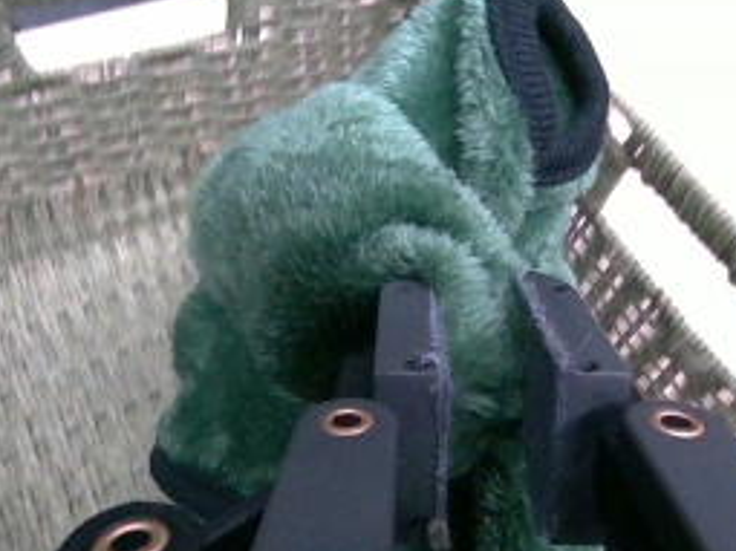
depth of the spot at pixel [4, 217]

29.6cm

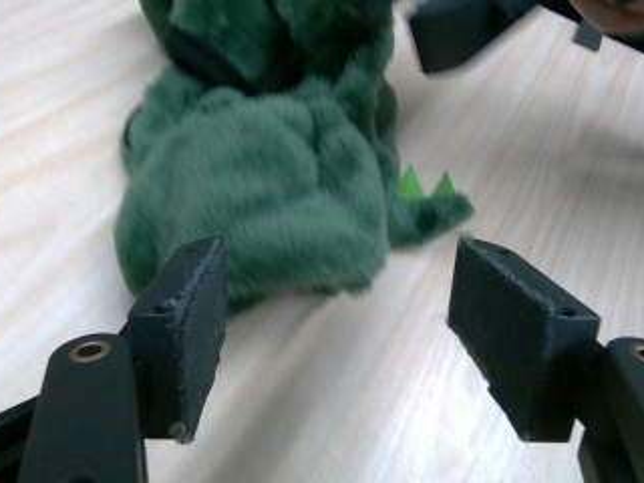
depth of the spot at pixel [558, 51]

35.3cm

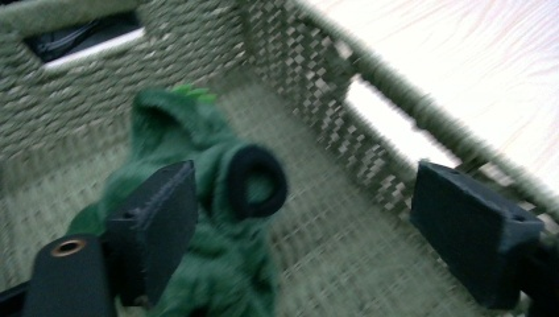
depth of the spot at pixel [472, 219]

7.2cm

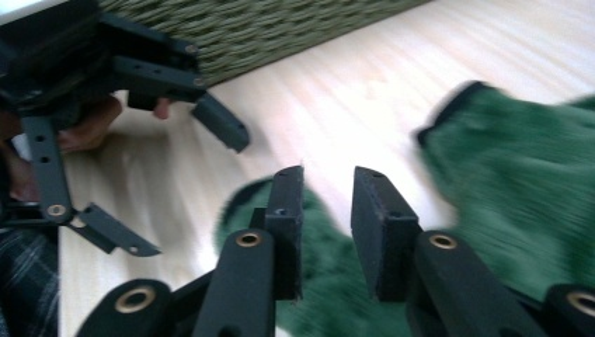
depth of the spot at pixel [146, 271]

17.8cm

